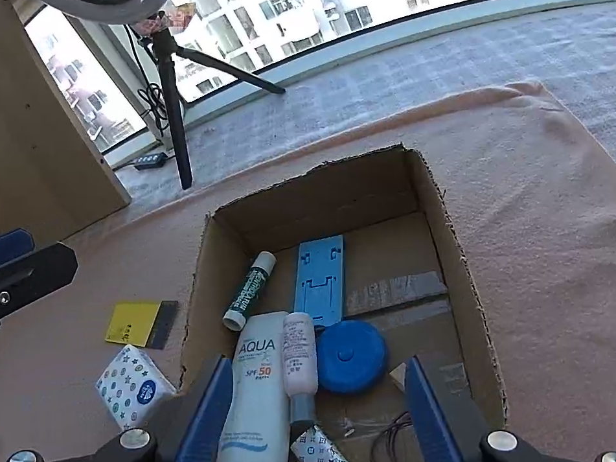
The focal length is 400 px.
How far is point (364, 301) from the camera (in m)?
0.276
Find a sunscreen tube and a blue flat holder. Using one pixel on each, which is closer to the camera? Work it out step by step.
Sunscreen tube: at (256, 405), depth ≈ 23.0 cm
Blue flat holder: at (319, 286), depth ≈ 28.9 cm
Comparison: 23.0 < 28.9
Closer: sunscreen tube
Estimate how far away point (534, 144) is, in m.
0.303
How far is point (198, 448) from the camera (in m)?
0.080
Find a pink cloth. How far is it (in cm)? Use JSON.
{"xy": [606, 264], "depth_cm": 22.0}
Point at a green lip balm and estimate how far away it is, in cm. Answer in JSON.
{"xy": [249, 288], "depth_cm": 29.4}
